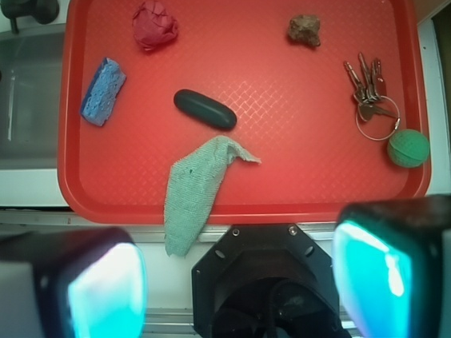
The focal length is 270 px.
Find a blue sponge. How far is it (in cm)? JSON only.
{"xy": [103, 90], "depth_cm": 27.0}
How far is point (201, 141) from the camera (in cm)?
29.1
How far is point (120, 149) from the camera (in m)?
0.290
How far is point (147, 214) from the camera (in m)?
0.269
